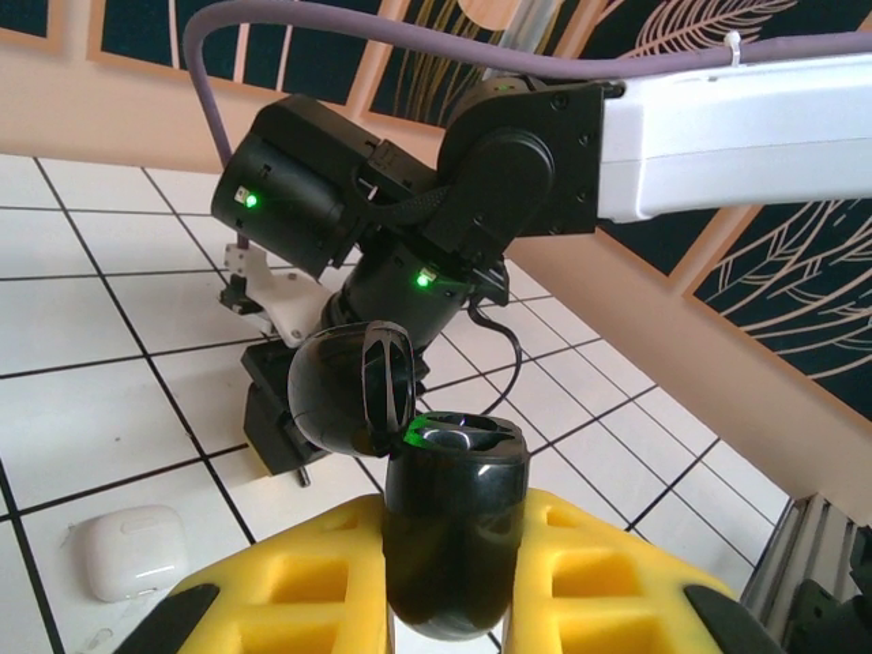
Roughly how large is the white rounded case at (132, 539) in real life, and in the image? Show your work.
Real size ~ 4.3 cm
Endpoints: (127, 510), (143, 593)
Size in the image = sqrt((143 - 127)**2 + (593 - 510)**2) = 85 px
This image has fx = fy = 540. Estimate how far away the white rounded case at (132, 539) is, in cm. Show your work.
Depth = focal length * real size / size in the image = 540 * 4.3 / 85 = 27.3 cm
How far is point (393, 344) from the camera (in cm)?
8.2
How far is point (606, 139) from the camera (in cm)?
20.7
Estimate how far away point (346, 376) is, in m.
0.075
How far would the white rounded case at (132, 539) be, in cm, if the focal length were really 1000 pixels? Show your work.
Depth = focal length * real size / size in the image = 1000 * 4.3 / 85 = 50.6 cm
